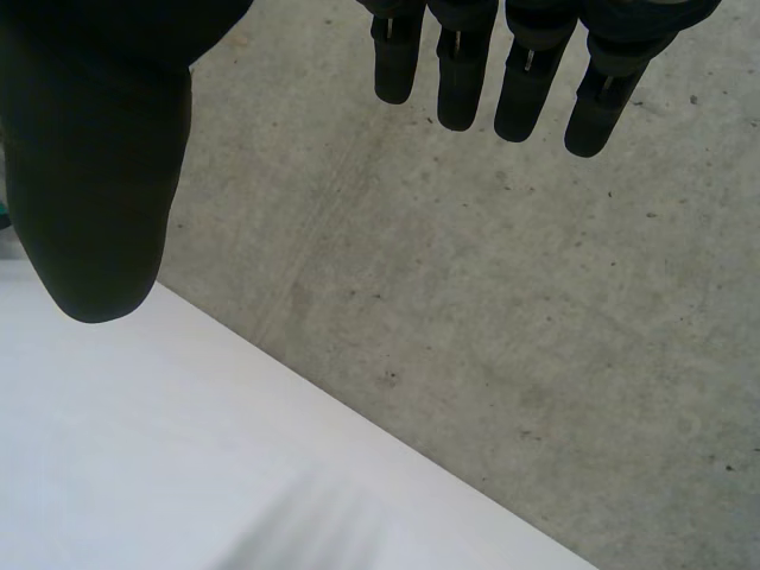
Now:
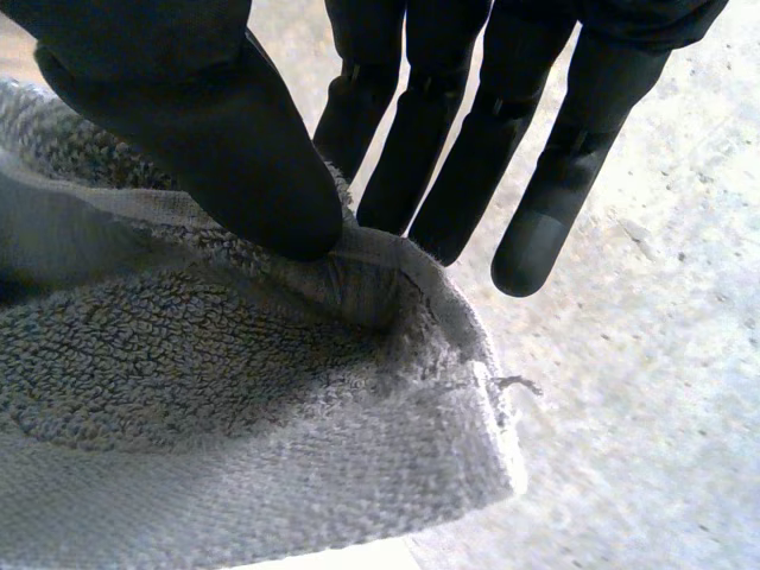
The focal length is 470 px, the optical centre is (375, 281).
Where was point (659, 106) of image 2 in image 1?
out of view
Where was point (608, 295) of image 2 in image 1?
[634, 171]
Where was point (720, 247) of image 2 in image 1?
[730, 72]
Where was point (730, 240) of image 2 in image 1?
[738, 60]
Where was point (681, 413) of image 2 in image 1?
out of view
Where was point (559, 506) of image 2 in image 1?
[682, 413]
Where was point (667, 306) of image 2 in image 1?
[702, 156]
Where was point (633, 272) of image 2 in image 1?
[649, 135]
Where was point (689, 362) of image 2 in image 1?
[751, 203]
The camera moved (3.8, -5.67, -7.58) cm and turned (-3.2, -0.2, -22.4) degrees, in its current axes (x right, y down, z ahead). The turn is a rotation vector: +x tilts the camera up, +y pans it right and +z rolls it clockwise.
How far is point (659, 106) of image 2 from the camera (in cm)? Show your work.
In image 1: out of view, so can't triangulate
Depth by eye ≈ 65.7 cm
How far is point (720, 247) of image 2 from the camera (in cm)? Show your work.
In image 1: (730, 72)
Lens distortion: small
Without the rotation = (730, 72) rotated by (3.2, 0.2, 22.4) degrees = (798, 196)
Parallax in x = 798 - 720 = 78 px
Pixels from centre = 798 - 375 = 423 px
Depth = (focal length · move right - pixels from centre · move ahead) / parallax = (470 · 3.8 - 423 · (-7.58)) / 78 = (1786 - (-3206.34)) / 78 = 4992.34 / 78 = 64.0 cm
